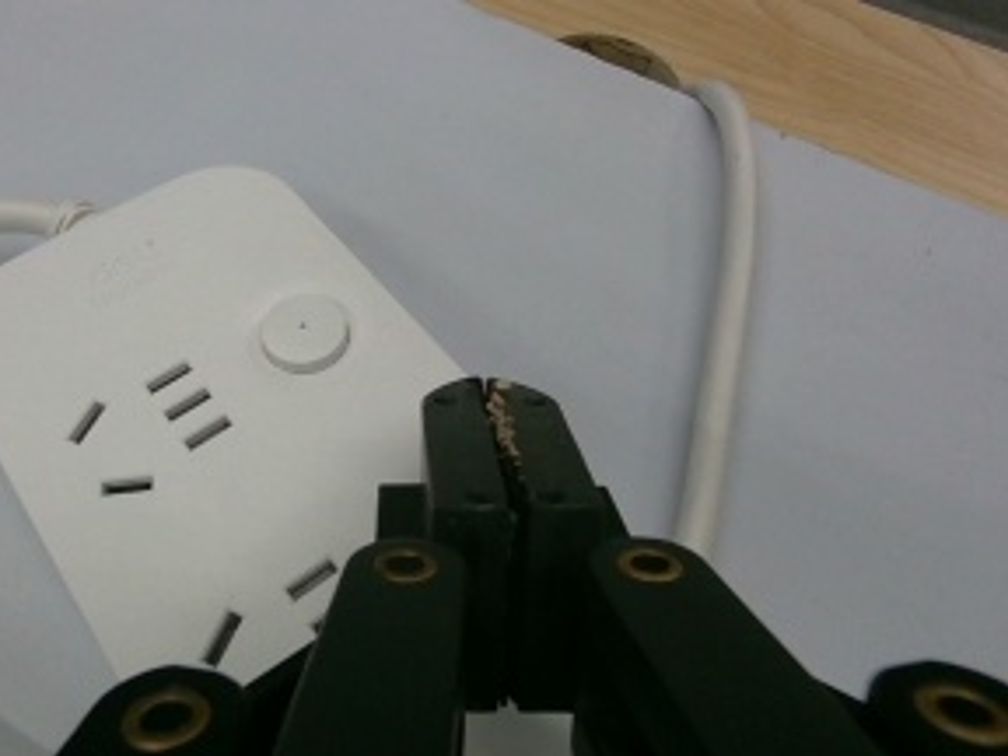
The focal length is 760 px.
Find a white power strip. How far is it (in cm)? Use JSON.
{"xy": [208, 474], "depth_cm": 11.4}
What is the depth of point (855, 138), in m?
0.227
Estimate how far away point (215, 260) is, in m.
0.134
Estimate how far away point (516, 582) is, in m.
0.079
